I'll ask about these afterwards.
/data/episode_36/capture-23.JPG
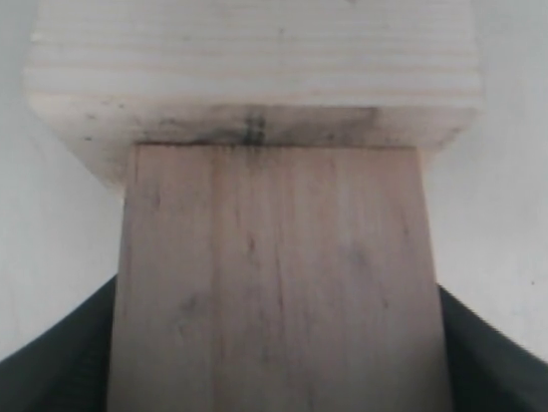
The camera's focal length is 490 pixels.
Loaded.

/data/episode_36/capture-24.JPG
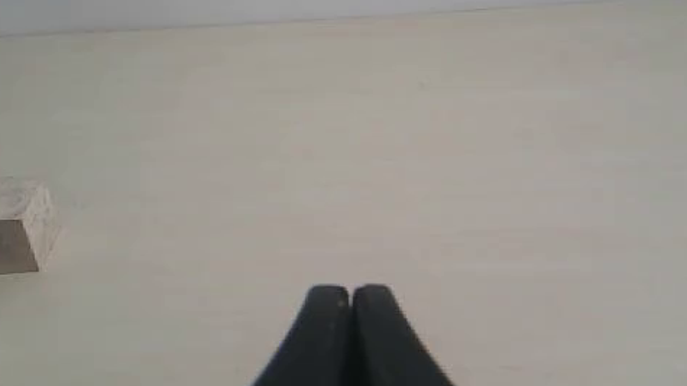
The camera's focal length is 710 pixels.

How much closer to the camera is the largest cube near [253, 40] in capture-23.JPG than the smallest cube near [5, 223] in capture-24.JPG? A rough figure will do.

30 centimeters.

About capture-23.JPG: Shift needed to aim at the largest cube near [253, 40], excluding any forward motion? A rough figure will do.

Left by 0 centimeters, up by 6 centimeters.

